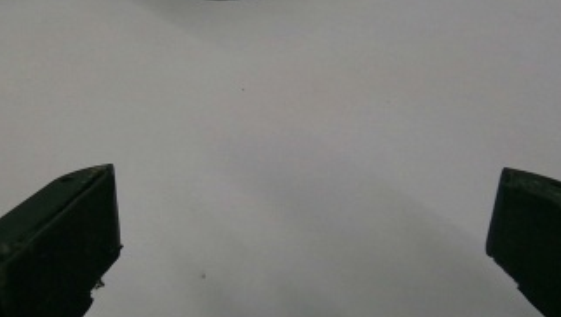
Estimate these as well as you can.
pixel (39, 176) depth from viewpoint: 186 mm
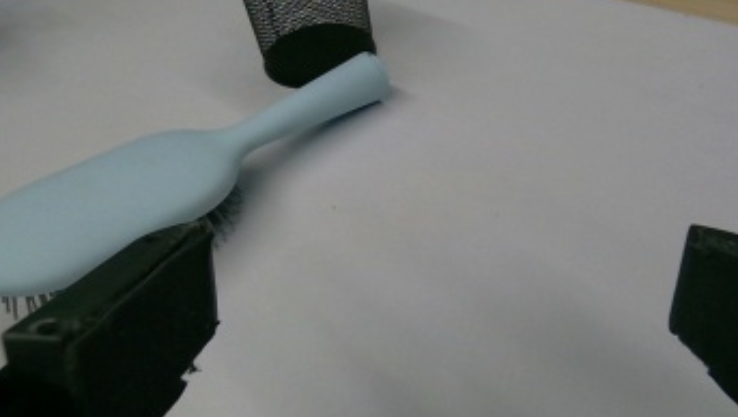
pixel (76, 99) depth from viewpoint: 357 mm
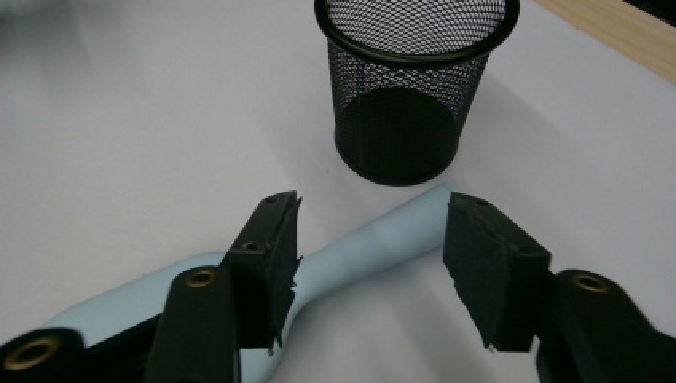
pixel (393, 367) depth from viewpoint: 169 mm
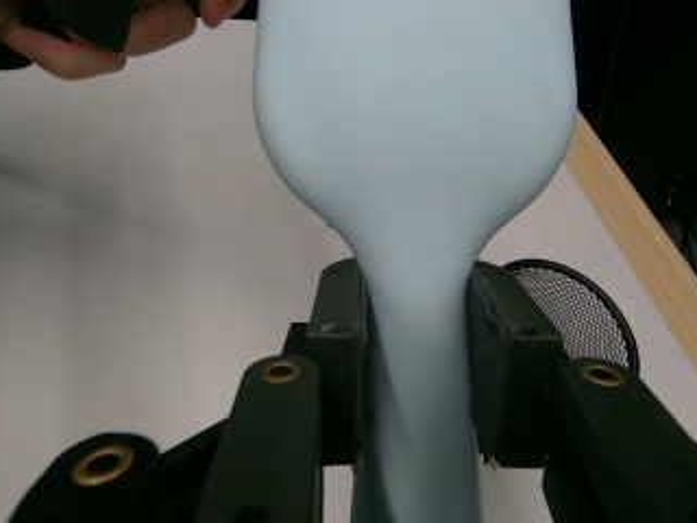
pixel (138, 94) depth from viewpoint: 402 mm
